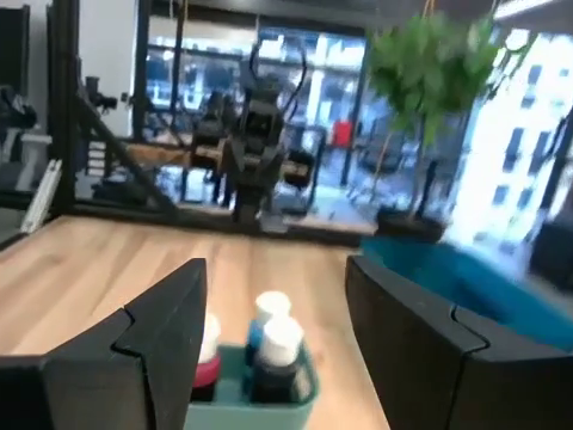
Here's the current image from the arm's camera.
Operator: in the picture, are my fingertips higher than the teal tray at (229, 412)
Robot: Yes
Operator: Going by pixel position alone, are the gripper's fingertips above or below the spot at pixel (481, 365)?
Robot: Above
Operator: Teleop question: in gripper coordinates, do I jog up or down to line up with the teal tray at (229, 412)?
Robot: Down
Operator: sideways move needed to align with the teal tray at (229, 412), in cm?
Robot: Left 2.3 centimeters
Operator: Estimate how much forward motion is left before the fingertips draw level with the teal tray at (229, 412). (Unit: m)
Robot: Approx. 0.097 meters
